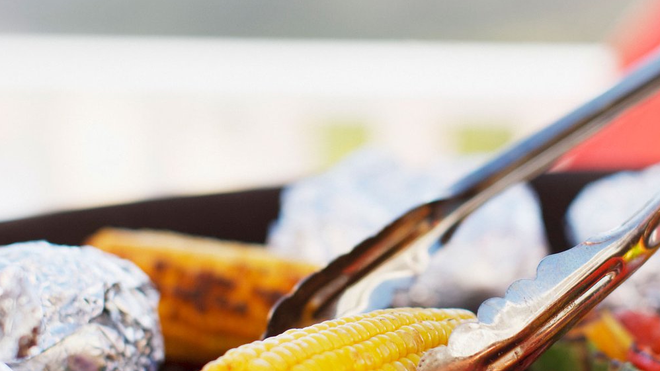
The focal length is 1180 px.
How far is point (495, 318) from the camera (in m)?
0.350
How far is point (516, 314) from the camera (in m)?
0.351
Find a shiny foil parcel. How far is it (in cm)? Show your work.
Pixel: (398, 190)
Edges: (284, 198), (546, 251)
Span in pixels = sqrt((546 - 284)^2 + (251 - 198)^2) = 267 px
True span: about 13.0 cm
Distance = focal length * true span / span in pixels = 1180 * 13.0 / 267 = 57.5 cm
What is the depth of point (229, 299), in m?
0.494
